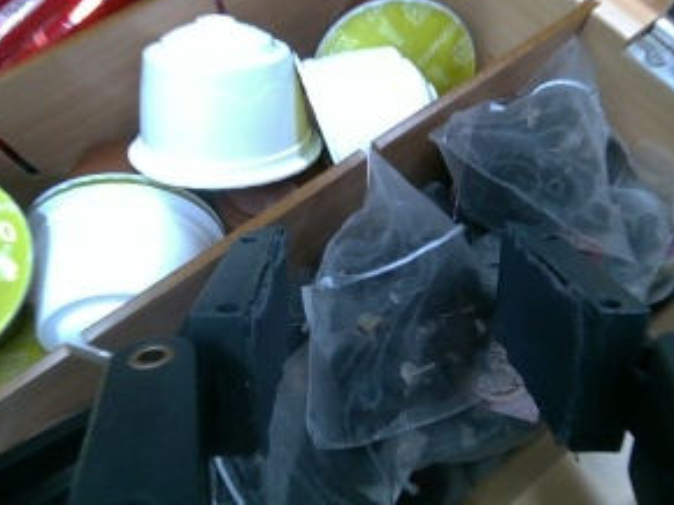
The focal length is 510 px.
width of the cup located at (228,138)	1.6 inches
